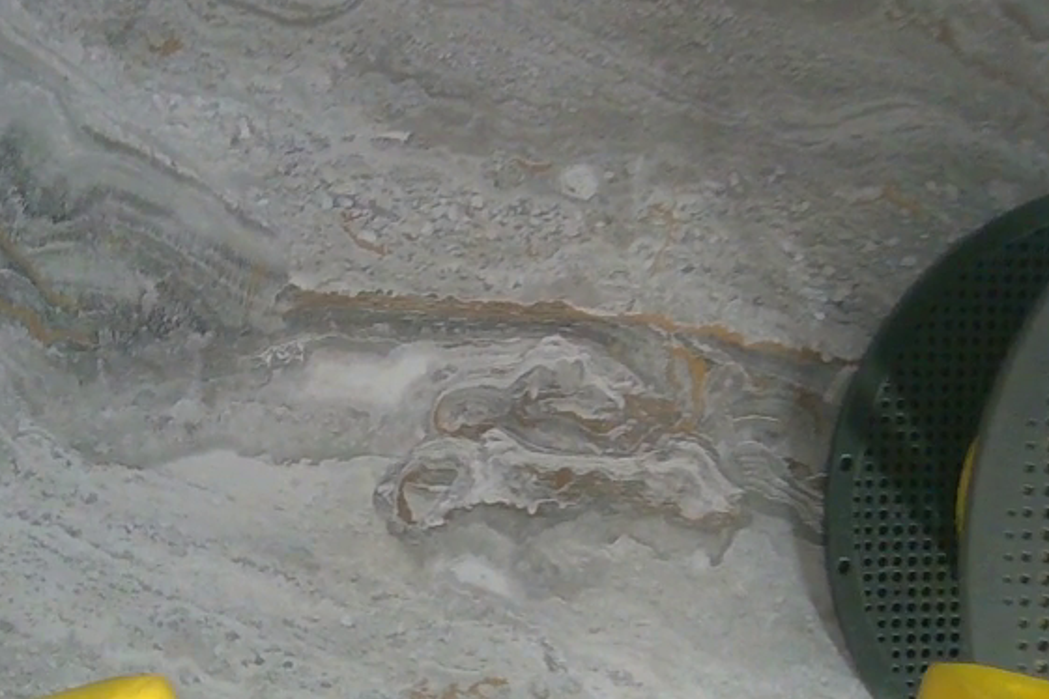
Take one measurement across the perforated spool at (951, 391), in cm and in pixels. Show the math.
Real size ≈ 14.2 cm
Edges: (856, 668), (1013, 211)
Apparent size = √((1013 − 856)² + (668 − 211)²) = 483 px
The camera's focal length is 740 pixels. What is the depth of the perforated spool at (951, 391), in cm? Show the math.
Distance from the camera = focal length × real size ÷ apparent size = 740 × 14.2 ÷ 483 = 21.8 cm
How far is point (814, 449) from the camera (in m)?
0.215
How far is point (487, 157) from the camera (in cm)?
20.7
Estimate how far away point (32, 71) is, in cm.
20.0
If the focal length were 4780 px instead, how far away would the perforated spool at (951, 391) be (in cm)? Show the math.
Distance from the camera = focal length × real size ÷ apparent size = 4780 × 14.2 ÷ 483 = 140.5 cm
